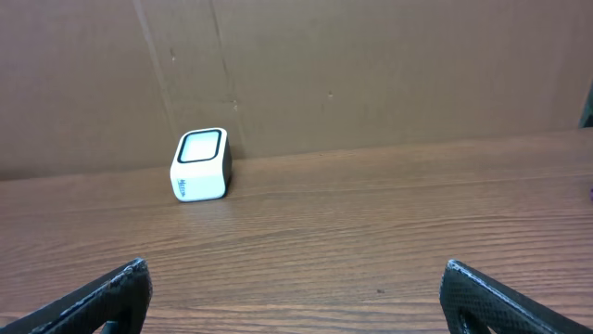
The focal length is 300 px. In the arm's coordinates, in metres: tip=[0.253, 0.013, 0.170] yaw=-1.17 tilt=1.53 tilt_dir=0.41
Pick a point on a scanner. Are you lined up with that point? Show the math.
Scanner: at (200, 165)
Going straight down, the gripper lands: below the picture
Offset right in the picture ≈ -0.175 m
Offset up in the picture ≈ 0.375 m
Picture right, in the arm's axes = (cos(yaw), sin(yaw)) = (cos(-1.17), sin(-1.17)) = (0.390, -0.921)
Picture up, in the arm's axes = (-sin(yaw), cos(yaw)) = (0.921, 0.390)
Move = offset right · picture right + offset up · picture up = -0.175 · (0.390, -0.921) + 0.375 · (0.921, 0.390) = (0.277, 0.307) m
Target = tip + move = (0.253, 0.013) + (0.277, 0.307) = (0.530, 0.320) m
Distance to move = √(0.277² + 0.307²) = 0.413 m
Lined up (within 0.02 m)? 0.413 ≥ 0.02, so no
